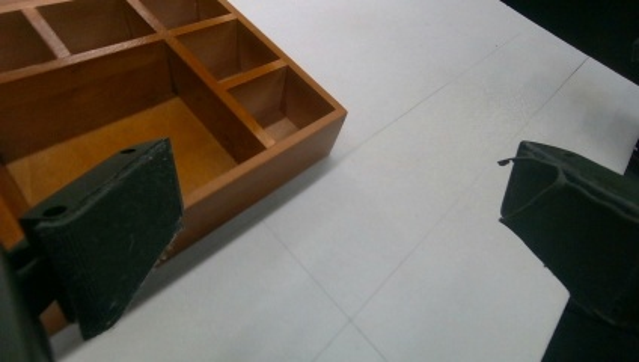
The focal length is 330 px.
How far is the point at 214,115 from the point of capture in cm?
23.2

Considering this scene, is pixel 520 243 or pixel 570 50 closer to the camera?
pixel 520 243

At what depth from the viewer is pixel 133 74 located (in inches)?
9.11

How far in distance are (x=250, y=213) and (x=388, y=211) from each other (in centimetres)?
10.5

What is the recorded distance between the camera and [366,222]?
247mm

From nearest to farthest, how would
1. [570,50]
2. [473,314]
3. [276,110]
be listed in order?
1. [473,314]
2. [276,110]
3. [570,50]

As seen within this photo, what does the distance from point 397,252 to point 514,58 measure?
36.1cm

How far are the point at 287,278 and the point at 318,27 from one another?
0.287 meters

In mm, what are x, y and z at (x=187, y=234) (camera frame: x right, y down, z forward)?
(-78, 31, 193)

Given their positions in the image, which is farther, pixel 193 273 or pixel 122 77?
pixel 122 77

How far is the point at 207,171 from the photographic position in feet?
0.776

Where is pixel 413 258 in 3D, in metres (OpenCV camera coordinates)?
(0.069, 0.057, 0.239)

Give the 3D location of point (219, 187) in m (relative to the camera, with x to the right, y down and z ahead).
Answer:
(-0.054, 0.004, 0.177)

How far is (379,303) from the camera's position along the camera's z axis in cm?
21.4

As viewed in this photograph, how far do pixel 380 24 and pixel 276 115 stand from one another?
0.217 m

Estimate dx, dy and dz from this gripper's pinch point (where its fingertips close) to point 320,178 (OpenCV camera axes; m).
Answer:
(-0.004, 0.003, 0.151)

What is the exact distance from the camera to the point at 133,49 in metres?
0.220

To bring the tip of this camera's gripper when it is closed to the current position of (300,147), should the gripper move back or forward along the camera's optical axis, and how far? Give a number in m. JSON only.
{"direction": "forward", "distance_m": 0.110}

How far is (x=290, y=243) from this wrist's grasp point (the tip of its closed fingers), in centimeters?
12.7

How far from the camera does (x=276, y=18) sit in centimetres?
36.3

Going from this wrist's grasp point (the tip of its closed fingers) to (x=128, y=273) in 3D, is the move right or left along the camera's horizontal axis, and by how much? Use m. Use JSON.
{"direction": "left", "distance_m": 0.045}

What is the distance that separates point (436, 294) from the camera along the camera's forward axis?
227mm

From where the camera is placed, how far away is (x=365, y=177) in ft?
0.884

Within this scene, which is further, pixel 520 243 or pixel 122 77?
pixel 520 243

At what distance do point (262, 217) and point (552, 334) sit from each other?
0.224 meters

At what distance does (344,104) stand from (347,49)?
8.9 cm

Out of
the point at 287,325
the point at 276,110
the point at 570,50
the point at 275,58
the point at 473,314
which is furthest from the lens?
the point at 570,50
